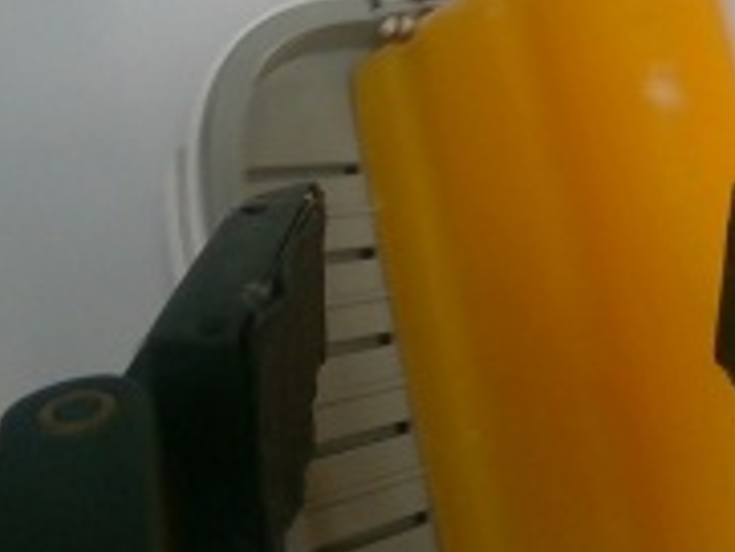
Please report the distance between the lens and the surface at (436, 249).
The surface at (436, 249) appears at a camera distance of 17.3 cm.
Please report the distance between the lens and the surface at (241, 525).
The surface at (241, 525) appears at a camera distance of 7.8 cm.
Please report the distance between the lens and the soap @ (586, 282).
The soap @ (586, 282) appears at a camera distance of 15.5 cm.
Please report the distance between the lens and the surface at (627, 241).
The surface at (627, 241) appears at a camera distance of 15.2 cm.
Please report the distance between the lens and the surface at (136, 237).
The surface at (136, 237) appears at a camera distance of 20.3 cm.
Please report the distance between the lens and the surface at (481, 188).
The surface at (481, 188) appears at a camera distance of 16.7 cm.
